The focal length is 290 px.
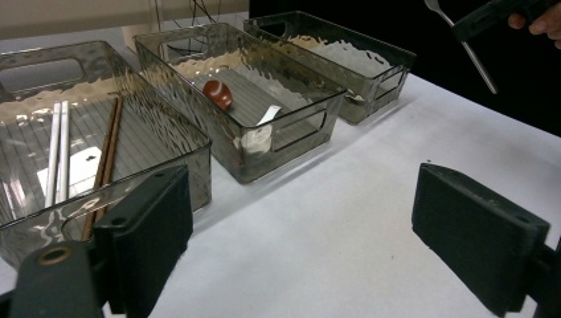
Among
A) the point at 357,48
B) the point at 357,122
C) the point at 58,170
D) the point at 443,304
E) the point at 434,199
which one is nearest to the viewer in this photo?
the point at 434,199

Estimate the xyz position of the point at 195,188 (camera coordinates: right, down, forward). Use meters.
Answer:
(-0.076, 0.026, 0.257)

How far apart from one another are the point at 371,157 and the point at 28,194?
0.373 meters

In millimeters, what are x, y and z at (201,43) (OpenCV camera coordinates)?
(-127, -188, 462)

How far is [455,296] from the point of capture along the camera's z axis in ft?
0.807

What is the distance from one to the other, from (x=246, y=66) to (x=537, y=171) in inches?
17.87

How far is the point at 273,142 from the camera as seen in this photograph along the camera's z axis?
0.295m

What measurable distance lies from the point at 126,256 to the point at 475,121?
1.843ft

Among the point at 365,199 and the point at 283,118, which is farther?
the point at 365,199

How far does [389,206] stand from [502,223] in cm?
26.0

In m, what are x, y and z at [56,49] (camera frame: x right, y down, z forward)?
(-0.266, -0.130, 0.338)

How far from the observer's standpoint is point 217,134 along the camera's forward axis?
0.997 ft

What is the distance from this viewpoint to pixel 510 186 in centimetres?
36.6

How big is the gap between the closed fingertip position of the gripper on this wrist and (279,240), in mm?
167

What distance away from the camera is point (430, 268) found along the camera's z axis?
0.263m

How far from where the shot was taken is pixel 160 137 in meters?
0.340

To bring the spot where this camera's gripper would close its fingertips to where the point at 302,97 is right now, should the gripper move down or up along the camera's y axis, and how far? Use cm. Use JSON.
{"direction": "up", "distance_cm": 9.4}

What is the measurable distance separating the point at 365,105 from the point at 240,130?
0.219 m

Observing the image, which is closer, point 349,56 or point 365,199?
point 365,199

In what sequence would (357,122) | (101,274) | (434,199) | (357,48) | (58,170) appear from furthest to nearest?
(357,48) → (357,122) → (58,170) → (434,199) → (101,274)

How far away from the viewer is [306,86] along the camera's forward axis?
1.279ft

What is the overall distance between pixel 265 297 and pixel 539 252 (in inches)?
7.79

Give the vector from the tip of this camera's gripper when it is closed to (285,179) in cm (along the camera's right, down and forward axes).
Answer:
(-0.4, 1.5, 21.1)

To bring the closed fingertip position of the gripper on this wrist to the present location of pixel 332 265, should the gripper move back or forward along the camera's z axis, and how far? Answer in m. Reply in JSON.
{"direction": "forward", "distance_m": 0.140}

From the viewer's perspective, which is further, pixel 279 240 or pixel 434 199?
pixel 279 240

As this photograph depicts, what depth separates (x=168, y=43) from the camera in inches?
16.75

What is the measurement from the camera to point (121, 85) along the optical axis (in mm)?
386
